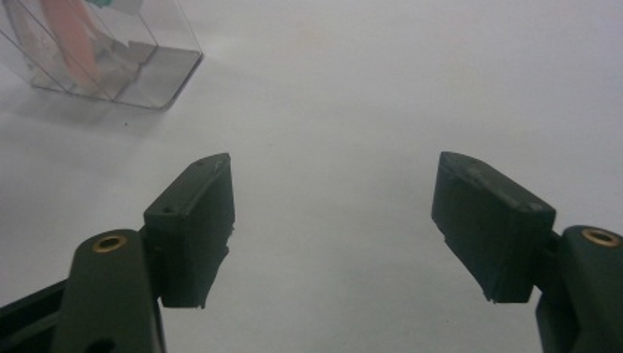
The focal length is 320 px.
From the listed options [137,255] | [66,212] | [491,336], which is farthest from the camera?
[66,212]

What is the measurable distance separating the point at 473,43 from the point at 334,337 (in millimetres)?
197

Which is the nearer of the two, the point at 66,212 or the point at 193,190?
the point at 193,190

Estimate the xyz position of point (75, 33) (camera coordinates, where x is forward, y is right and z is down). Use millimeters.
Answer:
(163, -121, -74)

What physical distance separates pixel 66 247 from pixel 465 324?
19.6 centimetres

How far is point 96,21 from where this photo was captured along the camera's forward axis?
15.8 centimetres

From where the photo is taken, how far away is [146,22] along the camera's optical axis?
0.630 ft

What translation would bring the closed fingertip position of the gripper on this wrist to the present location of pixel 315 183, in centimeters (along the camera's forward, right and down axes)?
(5.7, -0.7, -0.3)

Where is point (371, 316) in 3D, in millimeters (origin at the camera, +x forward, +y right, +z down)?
(134, 25, 59)

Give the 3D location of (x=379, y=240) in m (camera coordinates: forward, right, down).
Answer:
(0.150, 0.032, 0.030)

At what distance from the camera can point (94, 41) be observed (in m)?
0.17

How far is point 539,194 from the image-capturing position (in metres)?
0.15

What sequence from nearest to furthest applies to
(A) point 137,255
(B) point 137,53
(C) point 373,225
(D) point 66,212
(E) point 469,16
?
(A) point 137,255 → (C) point 373,225 → (D) point 66,212 → (B) point 137,53 → (E) point 469,16

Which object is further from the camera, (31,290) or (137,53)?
(137,53)

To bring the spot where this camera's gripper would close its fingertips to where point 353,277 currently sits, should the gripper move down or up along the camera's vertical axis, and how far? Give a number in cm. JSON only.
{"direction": "down", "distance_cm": 3.9}

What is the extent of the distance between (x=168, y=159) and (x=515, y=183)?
0.17 meters

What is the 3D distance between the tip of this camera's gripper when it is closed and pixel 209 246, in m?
0.05

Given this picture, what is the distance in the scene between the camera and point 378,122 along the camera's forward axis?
0.605ft

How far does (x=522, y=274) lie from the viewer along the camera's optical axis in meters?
0.07

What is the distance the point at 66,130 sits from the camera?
0.21 meters

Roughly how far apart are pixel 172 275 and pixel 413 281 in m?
0.10

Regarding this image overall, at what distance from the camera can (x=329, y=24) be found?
0.23m

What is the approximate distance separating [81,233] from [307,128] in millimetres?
136

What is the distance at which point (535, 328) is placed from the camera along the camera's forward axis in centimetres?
12.5

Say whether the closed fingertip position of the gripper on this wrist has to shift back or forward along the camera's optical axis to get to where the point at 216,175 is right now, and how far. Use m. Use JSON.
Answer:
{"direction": "back", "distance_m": 0.024}

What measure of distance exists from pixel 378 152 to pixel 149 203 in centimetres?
12.9
